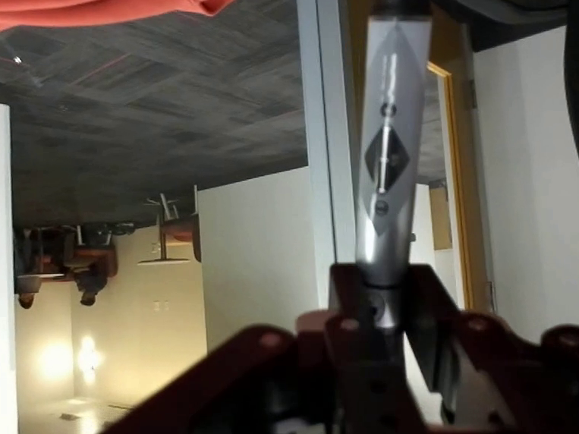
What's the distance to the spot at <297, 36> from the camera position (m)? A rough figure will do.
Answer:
roughly 2.3 metres
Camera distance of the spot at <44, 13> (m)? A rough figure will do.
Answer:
roughly 0.3 metres
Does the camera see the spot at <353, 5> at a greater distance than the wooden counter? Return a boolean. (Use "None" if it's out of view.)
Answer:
None
